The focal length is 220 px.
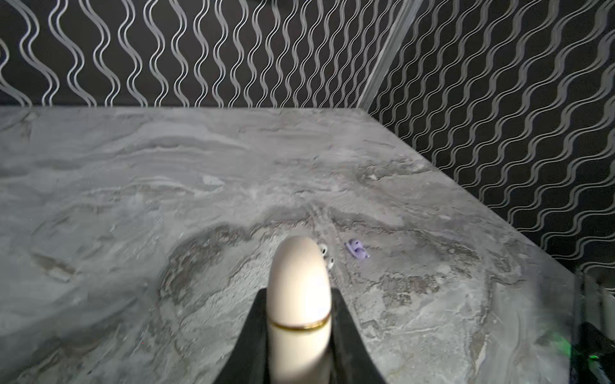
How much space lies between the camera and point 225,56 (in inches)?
19.71

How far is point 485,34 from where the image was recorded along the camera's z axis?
57.4 centimetres

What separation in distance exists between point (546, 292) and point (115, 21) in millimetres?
910

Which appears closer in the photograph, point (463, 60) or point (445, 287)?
point (445, 287)

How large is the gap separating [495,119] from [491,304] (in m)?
0.467

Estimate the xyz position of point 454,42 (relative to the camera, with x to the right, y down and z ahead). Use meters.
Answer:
(0.447, -0.378, 0.631)

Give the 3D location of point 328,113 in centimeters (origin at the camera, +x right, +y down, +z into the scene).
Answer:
(8.6, -20.4, 70.6)

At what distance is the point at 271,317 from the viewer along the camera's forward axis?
0.225 ft

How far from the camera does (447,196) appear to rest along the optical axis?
0.564 metres

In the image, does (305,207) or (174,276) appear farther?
(305,207)

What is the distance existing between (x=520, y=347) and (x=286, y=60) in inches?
27.55

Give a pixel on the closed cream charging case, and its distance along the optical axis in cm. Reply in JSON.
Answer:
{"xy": [299, 282], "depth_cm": 7.2}

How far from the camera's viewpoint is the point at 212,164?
37.7 cm

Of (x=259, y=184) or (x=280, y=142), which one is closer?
(x=259, y=184)

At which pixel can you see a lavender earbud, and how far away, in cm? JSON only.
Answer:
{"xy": [357, 249], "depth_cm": 33.5}

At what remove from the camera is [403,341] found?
0.872ft

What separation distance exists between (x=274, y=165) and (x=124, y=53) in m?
0.335

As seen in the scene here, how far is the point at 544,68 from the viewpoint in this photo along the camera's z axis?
0.498 m

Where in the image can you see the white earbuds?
[330, 263]

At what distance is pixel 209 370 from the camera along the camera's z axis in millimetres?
194
